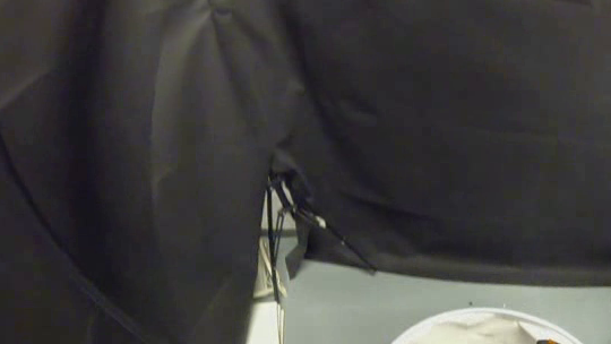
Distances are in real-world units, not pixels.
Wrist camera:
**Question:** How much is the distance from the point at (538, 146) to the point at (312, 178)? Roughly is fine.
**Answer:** 67 centimetres

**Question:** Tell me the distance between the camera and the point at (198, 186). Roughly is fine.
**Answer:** 83 centimetres

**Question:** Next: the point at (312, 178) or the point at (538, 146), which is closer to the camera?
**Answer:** the point at (538, 146)

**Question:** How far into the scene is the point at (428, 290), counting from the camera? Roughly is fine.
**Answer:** 111 centimetres

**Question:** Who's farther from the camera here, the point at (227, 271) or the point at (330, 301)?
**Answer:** the point at (330, 301)

